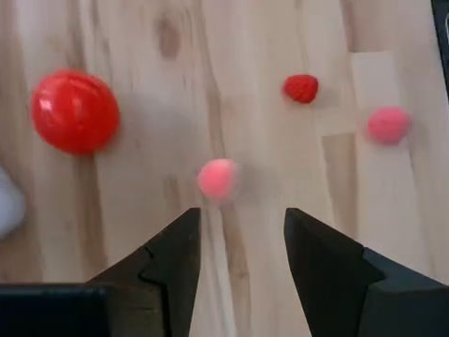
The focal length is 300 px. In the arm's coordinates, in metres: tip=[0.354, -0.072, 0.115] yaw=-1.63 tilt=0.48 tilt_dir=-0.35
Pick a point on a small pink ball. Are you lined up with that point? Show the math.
Small pink ball: pixel (217, 176)
Spot straight below the gripper: (209, 214)
Error right in the image ≈ 0.003 m
Error up in the image ≈ 0.027 m
Image right, in the arm's axes = (cos(yaw), sin(yaw)) = (cos(-1.63), sin(-1.63)) = (-0.059, -0.998)
Image up, in the arm's axes = (-sin(yaw), cos(yaw)) = (0.998, -0.059)
Move = error right * image right + error up * image up = 0.003 * (-0.059, -0.998) + 0.027 * (0.998, -0.059) = (0.027, -0.005) m
Target = tip + move = (0.354, -0.072) + (0.027, -0.005) = (0.381, -0.077) m
Length of the move = sqrt(0.027^2 + (-0.005)^2) = 0.027 m
Lined up (within 0.02 m)? 0.027 >= 0.02, so no
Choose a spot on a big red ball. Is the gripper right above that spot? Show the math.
Big red ball: pixel (74, 103)
Spot straight below the gripper: (209, 214)
Error right in the image ≈ -0.090 m
Error up in the image ≈ 0.071 m
Image right, in the arm's axes = (cos(yaw), sin(yaw)) = (cos(-1.63), sin(-1.63)) = (-0.059, -0.998)
Image up, in the arm's axes = (-sin(yaw), cos(yaw)) = (0.998, -0.059)
Move = error right * image right + error up * image up = -0.090 * (-0.059, -0.998) + 0.071 * (0.998, -0.059) = (0.076, 0.086) m
Target = tip + move = (0.354, -0.072) + (0.076, 0.086) = (0.430, 0.014) m
Length of the move = sqrt(0.076^2 + 0.086^2) = 0.115 m
Lined up (within 0.02 m)? 0.115 >= 0.02, so no
